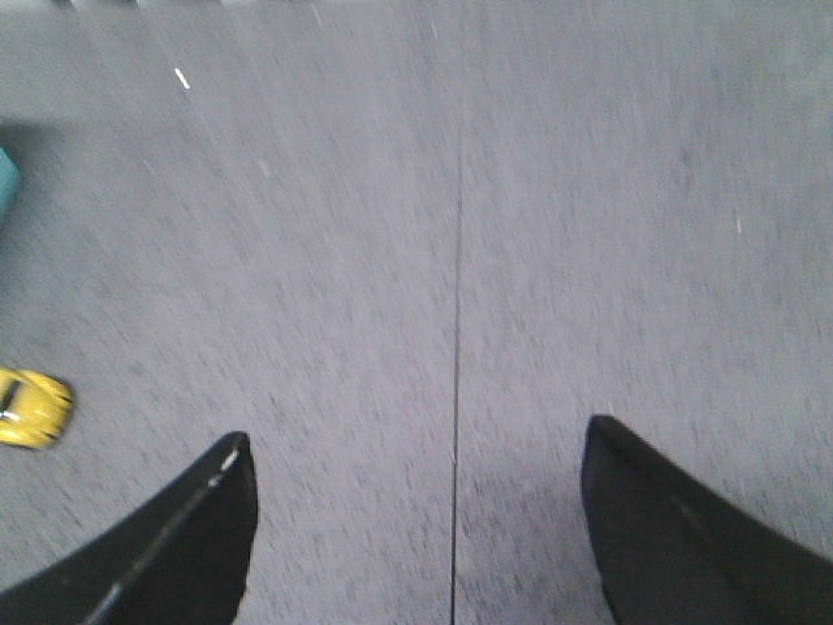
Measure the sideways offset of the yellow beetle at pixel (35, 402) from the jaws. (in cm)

23.5 cm left

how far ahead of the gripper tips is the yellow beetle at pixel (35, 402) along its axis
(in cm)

24.8 cm

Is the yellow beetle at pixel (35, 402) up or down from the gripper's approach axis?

down

